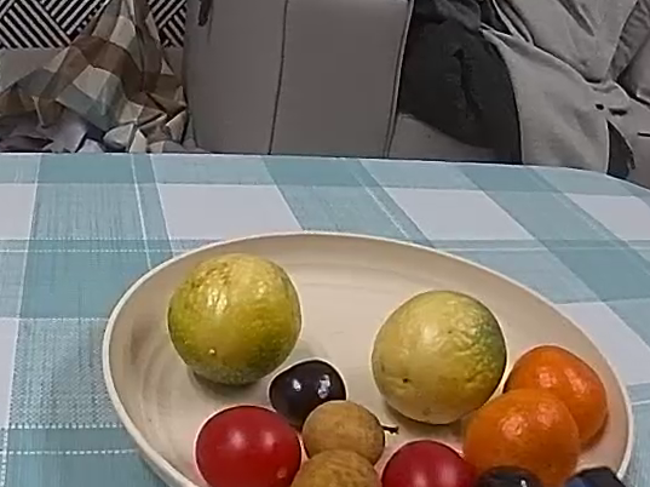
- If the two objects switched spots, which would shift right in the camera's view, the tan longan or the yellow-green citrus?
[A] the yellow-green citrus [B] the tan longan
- A
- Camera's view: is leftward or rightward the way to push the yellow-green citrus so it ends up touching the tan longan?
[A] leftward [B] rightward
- B
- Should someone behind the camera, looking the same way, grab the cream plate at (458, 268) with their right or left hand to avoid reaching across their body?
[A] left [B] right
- B
